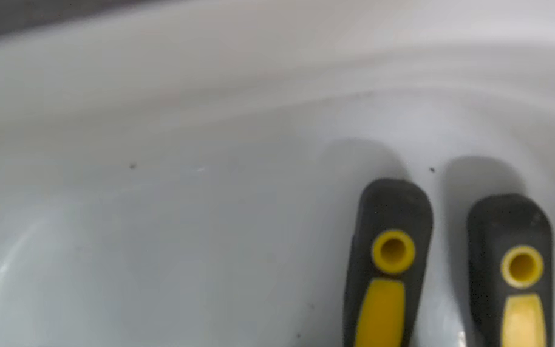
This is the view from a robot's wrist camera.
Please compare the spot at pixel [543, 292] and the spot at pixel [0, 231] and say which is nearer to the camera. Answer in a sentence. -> Weighing the spot at pixel [543, 292] against the spot at pixel [0, 231] for camera distance, the nearer is the spot at pixel [543, 292].
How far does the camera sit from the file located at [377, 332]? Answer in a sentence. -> The estimated depth of the file located at [377, 332] from the camera is 8.1 centimeters.
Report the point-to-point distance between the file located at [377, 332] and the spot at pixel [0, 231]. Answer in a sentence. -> The file located at [377, 332] and the spot at pixel [0, 231] are 8.3 centimeters apart.
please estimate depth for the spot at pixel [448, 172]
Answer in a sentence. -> The spot at pixel [448, 172] is at a depth of 8.5 centimeters.
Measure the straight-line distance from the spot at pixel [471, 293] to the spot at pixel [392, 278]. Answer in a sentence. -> Between the spot at pixel [471, 293] and the spot at pixel [392, 278], the distance is 2.3 centimeters.
